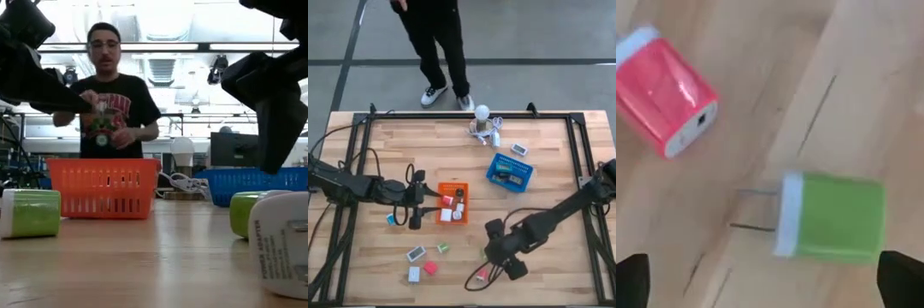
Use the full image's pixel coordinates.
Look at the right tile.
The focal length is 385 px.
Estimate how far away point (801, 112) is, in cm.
15.7
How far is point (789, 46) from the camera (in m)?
0.16
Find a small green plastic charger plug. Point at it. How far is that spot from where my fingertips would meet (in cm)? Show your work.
Where the fingertips would meet: pixel (774, 273), depth ≈ 10.9 cm
Small green plastic charger plug: pixel (829, 217), depth ≈ 12.8 cm
Forward = object depth − fingertip depth = 12.8 − 10.9 = 1.9 cm
Right of the fingertips ≈ 2.0 cm
Down from the fingertips ≈ -1.5 cm
Straight-line distance = √(forward² + right² + down²) = √(1.9² + 2.0² + (-1.5)²) = 3.1 cm
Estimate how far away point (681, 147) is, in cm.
15.0
